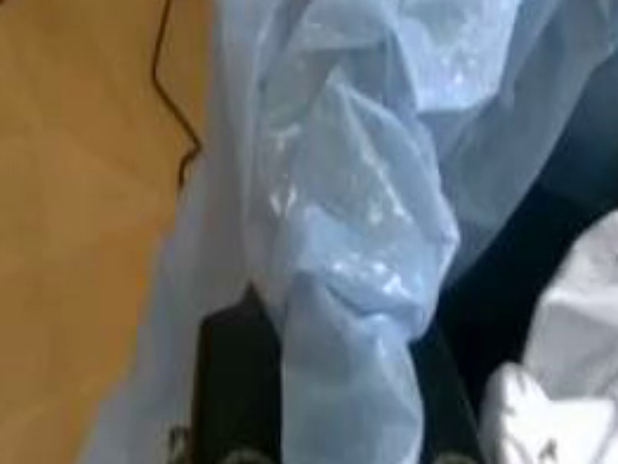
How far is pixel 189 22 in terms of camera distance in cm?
120.9

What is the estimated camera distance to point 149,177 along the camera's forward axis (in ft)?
3.473

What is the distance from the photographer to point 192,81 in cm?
115.1

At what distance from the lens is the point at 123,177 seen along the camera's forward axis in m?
1.037

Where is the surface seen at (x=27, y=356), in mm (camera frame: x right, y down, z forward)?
(-332, 110, 873)

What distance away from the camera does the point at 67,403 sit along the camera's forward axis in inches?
34.46

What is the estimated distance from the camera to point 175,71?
1157mm

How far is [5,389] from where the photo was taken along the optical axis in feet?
2.780

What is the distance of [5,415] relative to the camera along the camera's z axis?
836 mm

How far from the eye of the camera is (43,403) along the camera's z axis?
86.3 centimetres
